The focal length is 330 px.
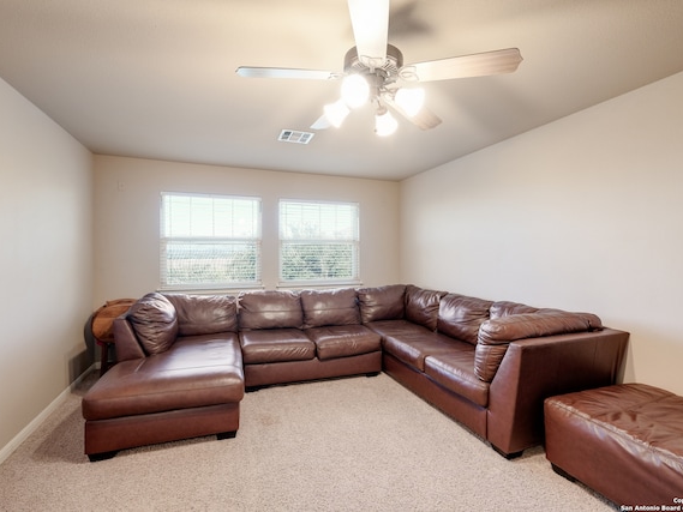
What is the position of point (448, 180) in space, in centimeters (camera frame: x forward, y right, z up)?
(429, 139, 99)

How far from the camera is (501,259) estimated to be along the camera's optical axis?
3506 millimetres

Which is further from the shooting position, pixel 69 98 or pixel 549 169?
pixel 549 169

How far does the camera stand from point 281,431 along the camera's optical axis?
8.21 feet

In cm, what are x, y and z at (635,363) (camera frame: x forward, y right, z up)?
(242, 215, -79)

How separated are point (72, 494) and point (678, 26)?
415 centimetres

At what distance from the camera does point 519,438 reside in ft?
7.01

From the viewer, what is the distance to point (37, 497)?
1.81m

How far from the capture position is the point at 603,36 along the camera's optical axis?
1797 millimetres

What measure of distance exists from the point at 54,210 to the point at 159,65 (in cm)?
184

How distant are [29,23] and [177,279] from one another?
10.00 feet

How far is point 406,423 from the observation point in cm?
262

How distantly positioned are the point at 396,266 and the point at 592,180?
10.1 ft

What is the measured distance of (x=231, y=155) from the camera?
3.91 metres

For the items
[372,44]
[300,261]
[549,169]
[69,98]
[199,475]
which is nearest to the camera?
[372,44]

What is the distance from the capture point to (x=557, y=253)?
2.94m

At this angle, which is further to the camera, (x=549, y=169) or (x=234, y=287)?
(x=234, y=287)

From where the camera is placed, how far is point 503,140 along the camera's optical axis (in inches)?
136

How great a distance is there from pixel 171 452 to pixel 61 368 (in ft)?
5.49

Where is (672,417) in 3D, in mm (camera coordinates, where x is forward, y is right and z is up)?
(1796, 1801, -880)

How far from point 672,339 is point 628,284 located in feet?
1.41

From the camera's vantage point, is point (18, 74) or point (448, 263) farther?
point (448, 263)

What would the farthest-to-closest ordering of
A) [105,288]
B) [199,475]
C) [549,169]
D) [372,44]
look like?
[105,288] > [549,169] > [199,475] > [372,44]
